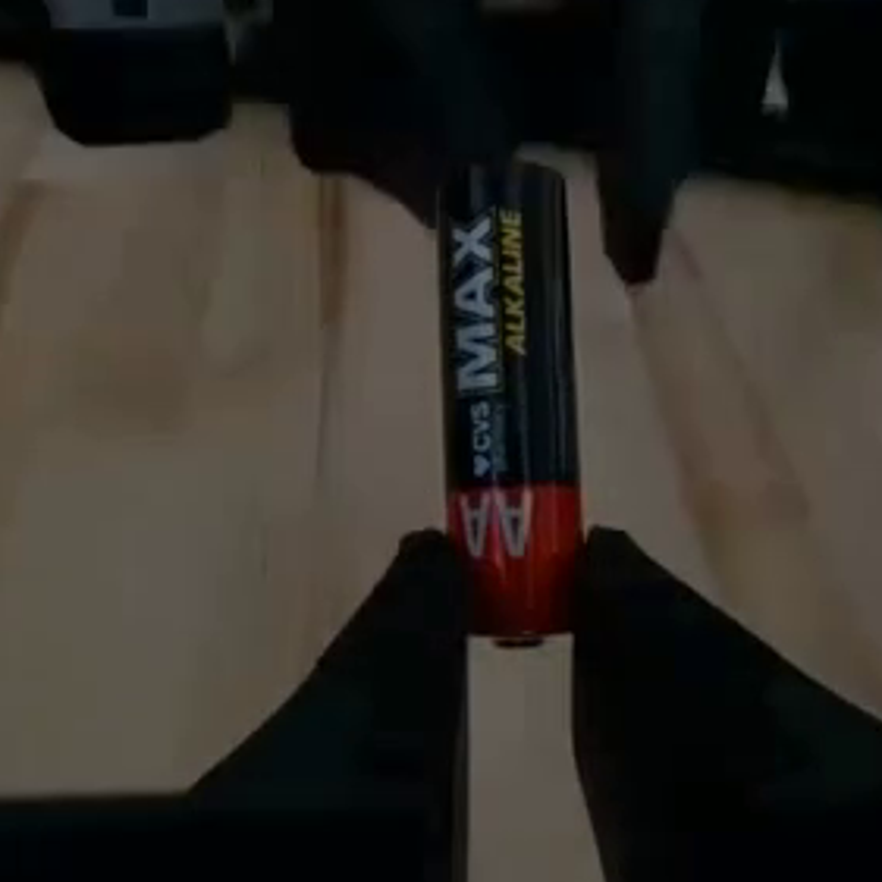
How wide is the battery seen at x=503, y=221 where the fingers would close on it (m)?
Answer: 0.012 m.
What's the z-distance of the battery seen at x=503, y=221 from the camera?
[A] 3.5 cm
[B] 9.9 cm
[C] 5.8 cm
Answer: [B] 9.9 cm
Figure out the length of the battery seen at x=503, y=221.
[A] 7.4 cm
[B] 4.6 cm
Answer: [B] 4.6 cm
